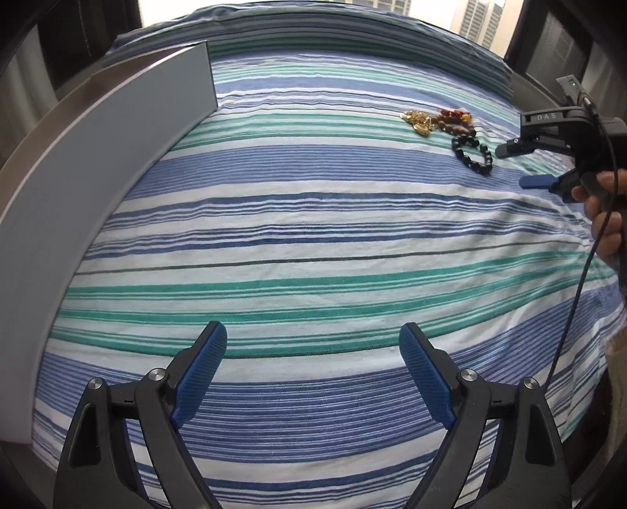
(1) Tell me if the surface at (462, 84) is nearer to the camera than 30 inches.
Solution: Yes.
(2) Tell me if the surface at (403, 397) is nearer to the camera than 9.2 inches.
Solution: Yes.
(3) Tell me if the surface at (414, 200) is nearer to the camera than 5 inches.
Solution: No.
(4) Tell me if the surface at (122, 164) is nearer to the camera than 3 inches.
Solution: No.
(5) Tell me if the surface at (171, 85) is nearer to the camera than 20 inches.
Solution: Yes.
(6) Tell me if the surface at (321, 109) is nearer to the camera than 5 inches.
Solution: No.
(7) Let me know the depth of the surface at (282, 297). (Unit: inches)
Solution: Roughly 5.7 inches.
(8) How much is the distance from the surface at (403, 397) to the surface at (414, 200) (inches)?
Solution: Roughly 6.0 inches.
